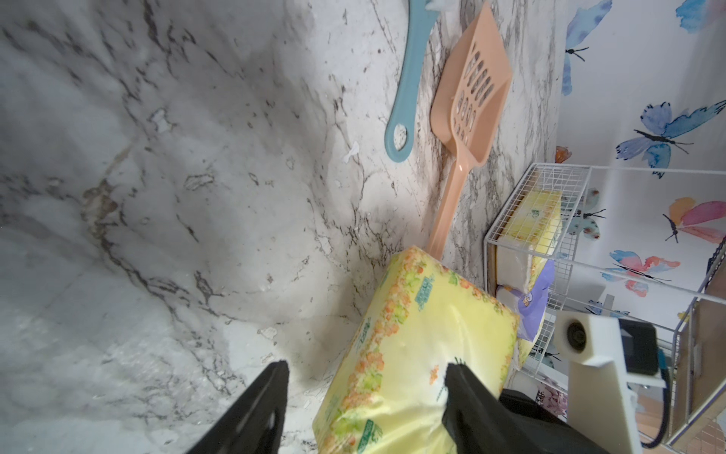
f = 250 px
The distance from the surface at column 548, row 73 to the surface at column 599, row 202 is 369 mm.
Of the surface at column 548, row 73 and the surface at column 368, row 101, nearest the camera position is the surface at column 368, row 101.
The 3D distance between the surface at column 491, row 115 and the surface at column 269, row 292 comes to 251 mm.
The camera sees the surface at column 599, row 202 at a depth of 591 mm.
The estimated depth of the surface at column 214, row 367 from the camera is 131 mm.
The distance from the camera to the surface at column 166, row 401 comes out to 118 mm.
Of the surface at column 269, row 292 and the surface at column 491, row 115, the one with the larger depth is the surface at column 491, row 115.
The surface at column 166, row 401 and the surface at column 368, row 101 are 184 mm apart.
